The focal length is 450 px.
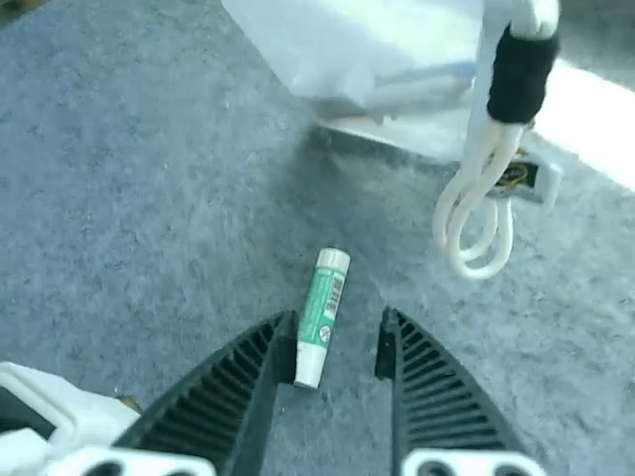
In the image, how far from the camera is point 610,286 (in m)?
0.258

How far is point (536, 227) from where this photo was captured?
11.08 inches

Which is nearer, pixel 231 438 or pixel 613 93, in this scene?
pixel 231 438

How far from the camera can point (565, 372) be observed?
0.783 ft

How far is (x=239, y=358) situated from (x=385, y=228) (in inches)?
7.92

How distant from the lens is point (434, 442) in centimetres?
8.1

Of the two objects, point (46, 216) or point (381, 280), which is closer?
point (381, 280)

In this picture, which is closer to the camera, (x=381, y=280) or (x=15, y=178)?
(x=381, y=280)

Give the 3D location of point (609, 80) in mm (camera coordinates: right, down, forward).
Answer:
(208, -117, 332)

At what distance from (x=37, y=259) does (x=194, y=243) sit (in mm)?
118

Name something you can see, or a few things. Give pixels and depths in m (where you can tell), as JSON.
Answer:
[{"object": "glue stick", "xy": [322, 315], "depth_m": 0.254}, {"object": "black-sleeved zip pull cord", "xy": [518, 72]}]

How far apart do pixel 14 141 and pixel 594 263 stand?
0.458 m

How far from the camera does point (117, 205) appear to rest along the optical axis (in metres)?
0.336

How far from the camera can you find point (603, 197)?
0.285 meters

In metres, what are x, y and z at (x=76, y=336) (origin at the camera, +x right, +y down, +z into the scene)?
(-0.162, 0.063, 0.288)

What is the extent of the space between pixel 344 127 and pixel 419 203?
83 millimetres

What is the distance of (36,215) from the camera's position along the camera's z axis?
343 mm

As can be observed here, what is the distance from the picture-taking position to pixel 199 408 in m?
0.088
